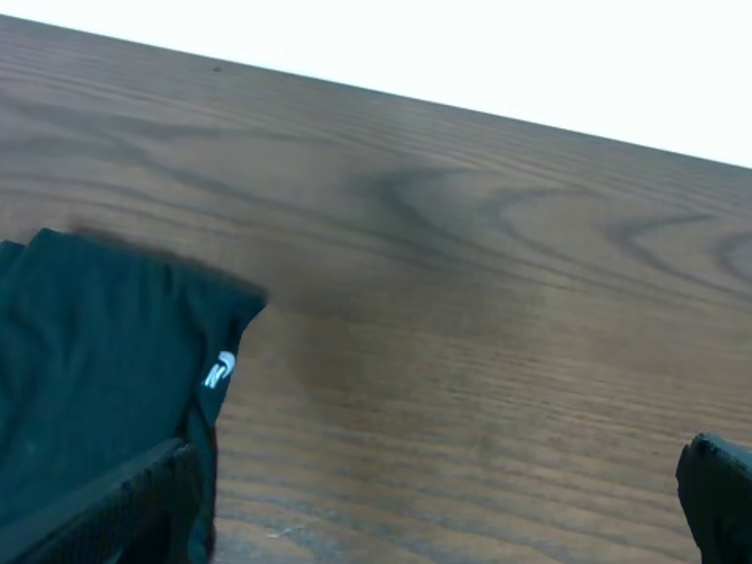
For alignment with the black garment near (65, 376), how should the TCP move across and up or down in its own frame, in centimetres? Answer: 21.1 centimetres to the left, 9.8 centimetres down
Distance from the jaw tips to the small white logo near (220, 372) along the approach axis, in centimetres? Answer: 17.6 centimetres
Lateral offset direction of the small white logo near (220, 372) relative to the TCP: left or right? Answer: Left
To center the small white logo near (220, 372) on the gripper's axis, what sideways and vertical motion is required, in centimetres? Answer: 13.3 centimetres to the left, 10.8 centimetres down
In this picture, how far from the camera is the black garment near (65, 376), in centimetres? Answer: 28.1 centimetres
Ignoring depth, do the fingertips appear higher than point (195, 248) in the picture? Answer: No
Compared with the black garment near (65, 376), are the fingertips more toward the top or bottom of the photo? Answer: Bottom
